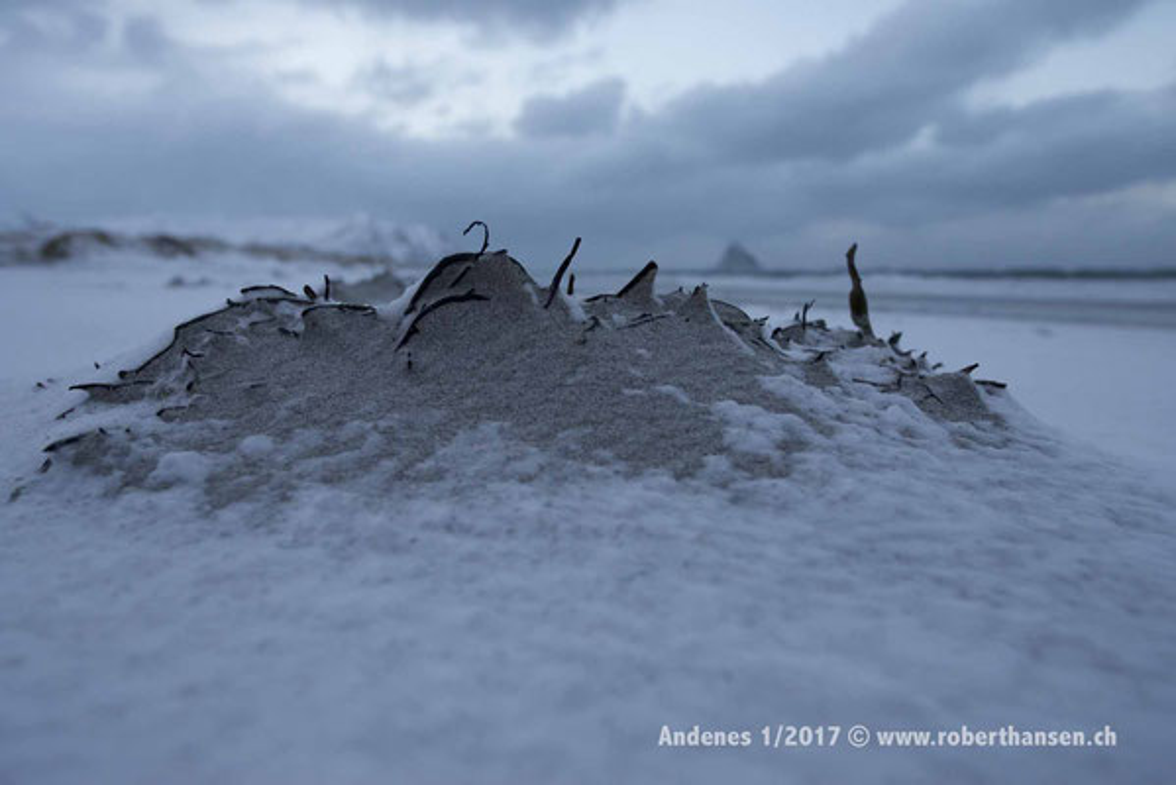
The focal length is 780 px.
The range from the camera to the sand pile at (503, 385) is 49.7 centimetres.
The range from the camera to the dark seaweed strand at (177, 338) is 57.8 centimetres.
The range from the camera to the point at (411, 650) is 30.5 centimetres.
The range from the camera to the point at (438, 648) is 30.6 centimetres.
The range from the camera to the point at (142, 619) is 32.4 centimetres.
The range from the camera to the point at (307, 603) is 33.0 centimetres.
